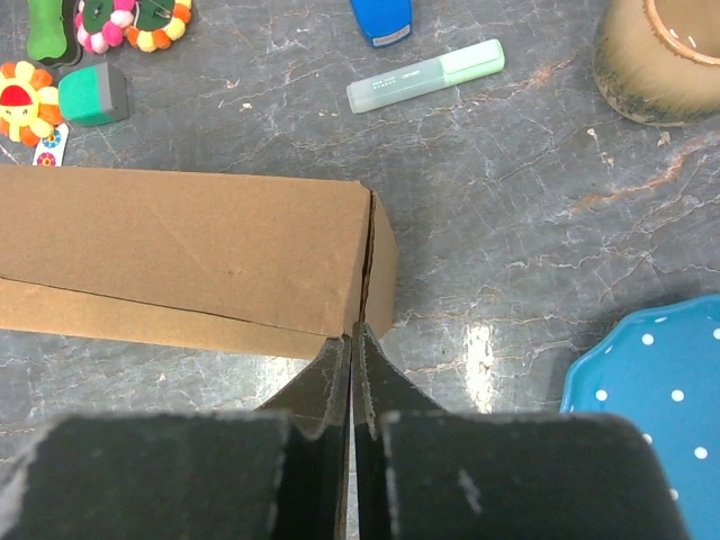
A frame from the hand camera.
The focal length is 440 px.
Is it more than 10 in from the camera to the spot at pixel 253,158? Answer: yes
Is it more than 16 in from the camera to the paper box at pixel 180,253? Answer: no
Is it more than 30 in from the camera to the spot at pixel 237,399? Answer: no
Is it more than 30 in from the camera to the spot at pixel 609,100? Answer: no
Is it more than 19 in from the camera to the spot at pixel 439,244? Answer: no
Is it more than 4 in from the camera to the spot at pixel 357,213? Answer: yes
